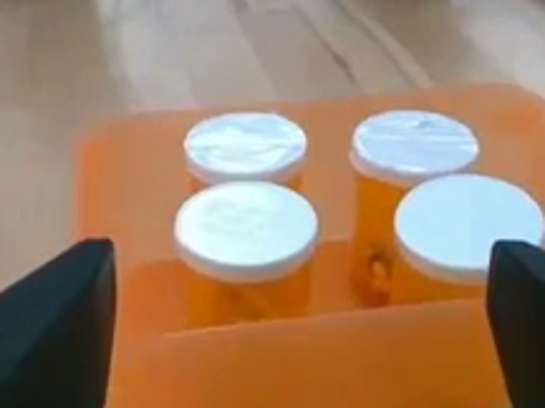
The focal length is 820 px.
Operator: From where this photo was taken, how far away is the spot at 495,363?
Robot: 24 centimeters
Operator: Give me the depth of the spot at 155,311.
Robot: 32 centimeters
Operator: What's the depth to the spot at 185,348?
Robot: 22 centimeters
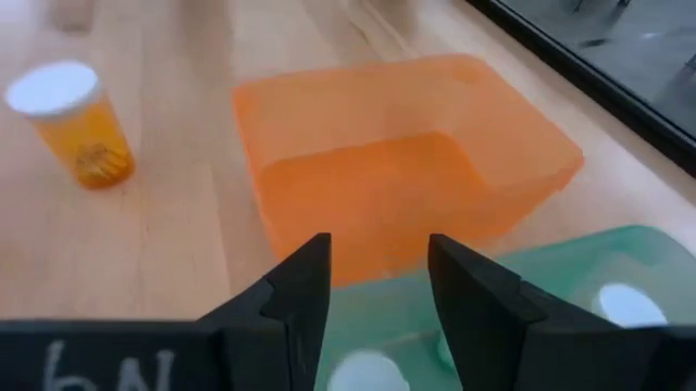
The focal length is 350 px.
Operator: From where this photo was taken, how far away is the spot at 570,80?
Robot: 41 centimeters
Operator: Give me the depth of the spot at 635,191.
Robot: 30 centimeters
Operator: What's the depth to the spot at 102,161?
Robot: 22 centimeters
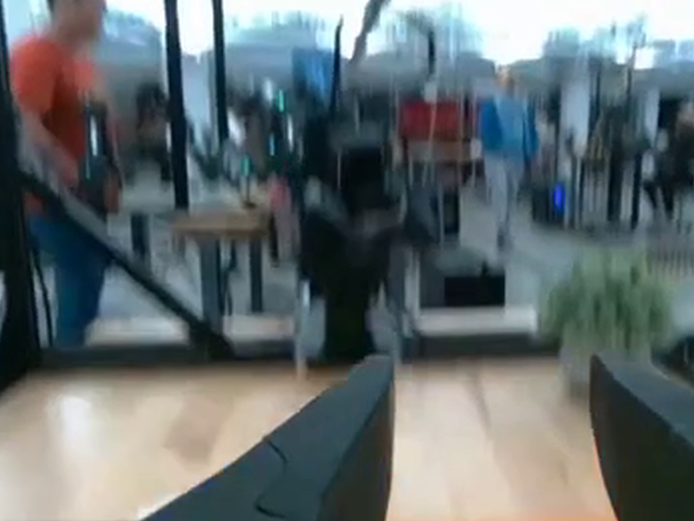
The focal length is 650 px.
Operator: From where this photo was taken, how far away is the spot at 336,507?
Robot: 7 centimeters
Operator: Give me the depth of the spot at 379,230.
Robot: 60 centimeters
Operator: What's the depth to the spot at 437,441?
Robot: 56 centimeters
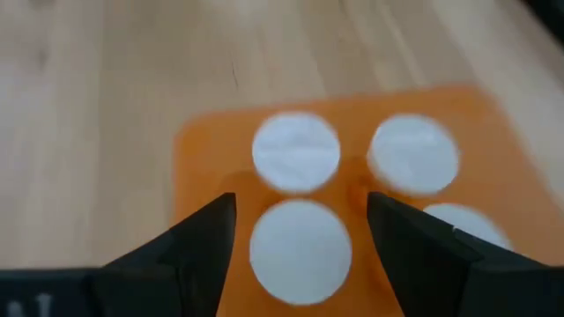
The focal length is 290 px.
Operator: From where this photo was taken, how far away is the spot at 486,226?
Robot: 13 centimeters
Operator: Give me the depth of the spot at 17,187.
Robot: 19 centimeters
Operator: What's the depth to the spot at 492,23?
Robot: 28 centimeters
